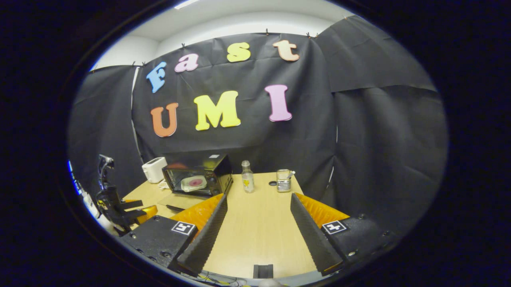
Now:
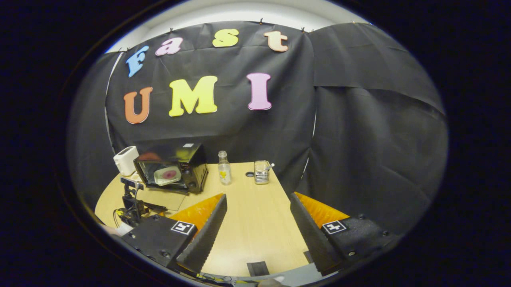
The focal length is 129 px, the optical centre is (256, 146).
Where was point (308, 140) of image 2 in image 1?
[332, 148]
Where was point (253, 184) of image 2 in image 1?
[275, 192]
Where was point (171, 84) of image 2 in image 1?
[195, 100]
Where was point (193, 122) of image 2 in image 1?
[219, 135]
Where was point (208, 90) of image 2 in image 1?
[230, 105]
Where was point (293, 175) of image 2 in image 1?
[319, 183]
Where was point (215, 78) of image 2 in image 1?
[236, 92]
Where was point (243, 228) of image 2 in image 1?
[259, 232]
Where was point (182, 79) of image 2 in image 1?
[205, 95]
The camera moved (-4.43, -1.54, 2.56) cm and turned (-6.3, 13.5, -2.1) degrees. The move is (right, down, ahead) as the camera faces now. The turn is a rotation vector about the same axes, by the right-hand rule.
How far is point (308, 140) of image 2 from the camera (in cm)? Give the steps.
Match in image 1: (332, 148)
Lens distortion: too large to triangulate
Depth ~ 100.0 cm
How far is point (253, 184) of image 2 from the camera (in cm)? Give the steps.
Match in image 1: (275, 192)
Lens distortion: too large to triangulate
Depth ~ 62.2 cm
